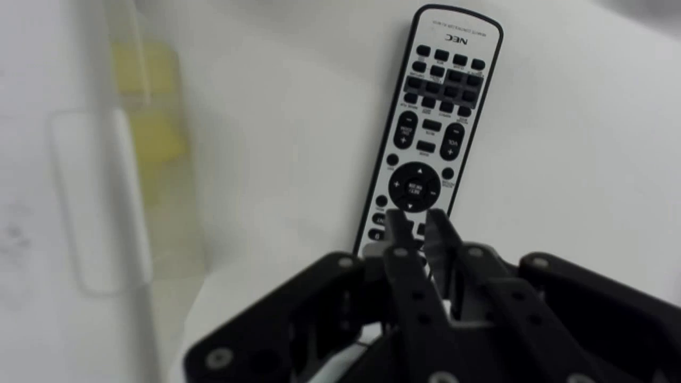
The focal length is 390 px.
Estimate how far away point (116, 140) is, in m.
0.12
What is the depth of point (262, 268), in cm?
26.3
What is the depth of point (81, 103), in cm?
11.8
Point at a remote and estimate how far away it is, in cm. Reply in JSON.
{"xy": [425, 133], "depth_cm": 22.7}
